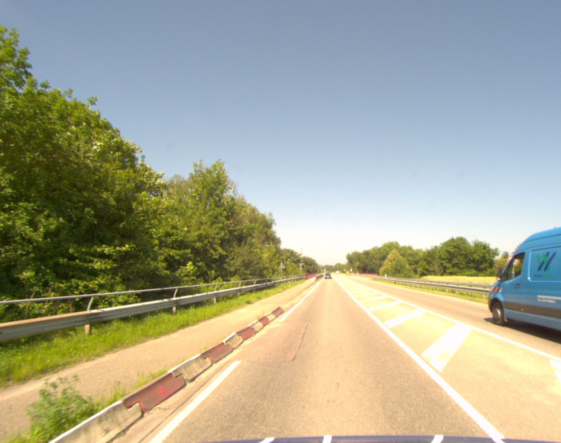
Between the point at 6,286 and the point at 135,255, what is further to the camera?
the point at 135,255

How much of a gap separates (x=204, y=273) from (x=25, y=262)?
10.7 meters

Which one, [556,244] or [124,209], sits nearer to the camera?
[556,244]

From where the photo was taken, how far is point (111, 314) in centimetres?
878

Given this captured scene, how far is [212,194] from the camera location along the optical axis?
25.8 metres

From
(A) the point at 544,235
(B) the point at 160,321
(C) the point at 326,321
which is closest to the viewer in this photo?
(A) the point at 544,235

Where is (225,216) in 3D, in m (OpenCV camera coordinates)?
(-3.78, -0.23, 24.61)

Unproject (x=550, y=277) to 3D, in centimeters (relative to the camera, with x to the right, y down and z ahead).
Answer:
(584, 116, 628)

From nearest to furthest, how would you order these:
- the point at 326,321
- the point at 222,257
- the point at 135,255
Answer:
1. the point at 326,321
2. the point at 135,255
3. the point at 222,257

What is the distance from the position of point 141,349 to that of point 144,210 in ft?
20.3

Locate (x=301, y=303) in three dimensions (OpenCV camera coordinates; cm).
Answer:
(119, 453, 1756)

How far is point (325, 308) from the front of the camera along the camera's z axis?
48.4ft

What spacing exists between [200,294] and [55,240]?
706 centimetres

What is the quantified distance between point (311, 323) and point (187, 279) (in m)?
8.07

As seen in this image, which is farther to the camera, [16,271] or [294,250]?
[294,250]

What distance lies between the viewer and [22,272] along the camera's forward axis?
837 centimetres

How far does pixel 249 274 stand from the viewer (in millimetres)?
24074

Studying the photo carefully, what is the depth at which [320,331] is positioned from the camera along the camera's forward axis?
8959 mm

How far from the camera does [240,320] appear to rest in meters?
11.6

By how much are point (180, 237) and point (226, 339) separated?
31.7 ft

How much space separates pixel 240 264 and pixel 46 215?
14.3 metres

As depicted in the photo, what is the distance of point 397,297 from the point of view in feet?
31.9

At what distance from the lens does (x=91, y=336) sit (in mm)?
8151
